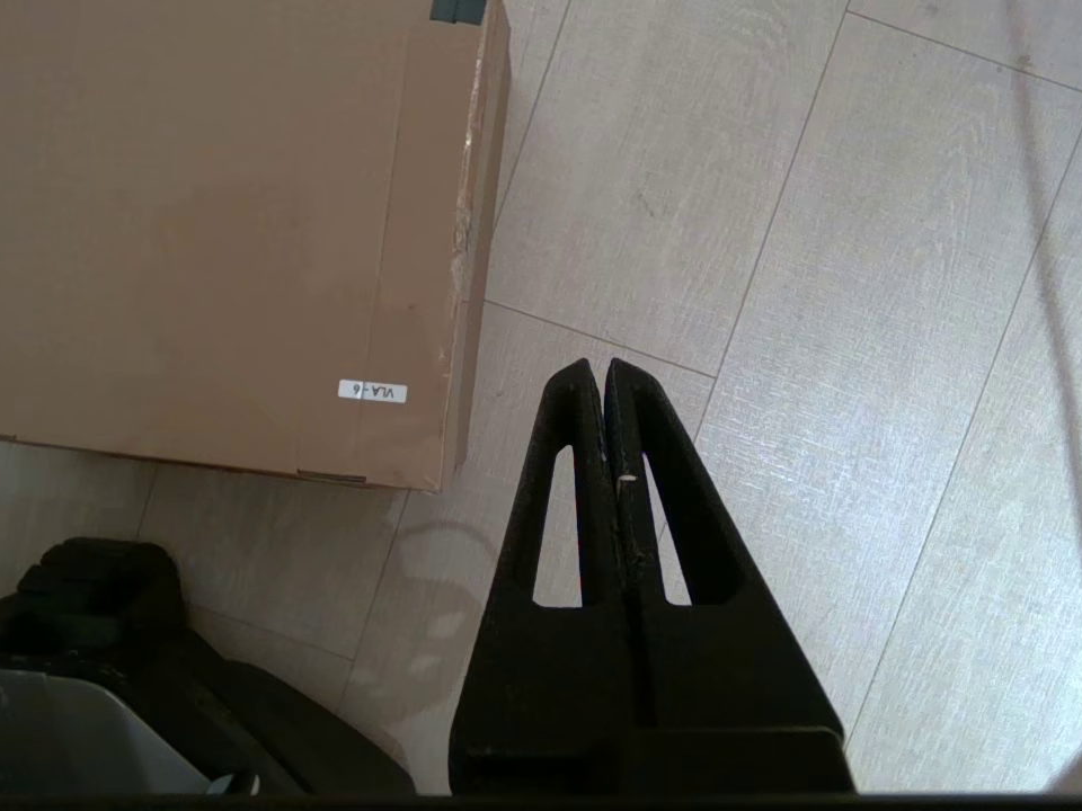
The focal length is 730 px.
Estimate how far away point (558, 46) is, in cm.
60.7
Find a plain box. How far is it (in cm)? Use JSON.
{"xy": [200, 243], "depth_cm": 45.4}
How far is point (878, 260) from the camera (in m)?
0.629
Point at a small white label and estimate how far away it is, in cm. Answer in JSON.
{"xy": [354, 390], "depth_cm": 45.4}
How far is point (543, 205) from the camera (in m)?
0.622
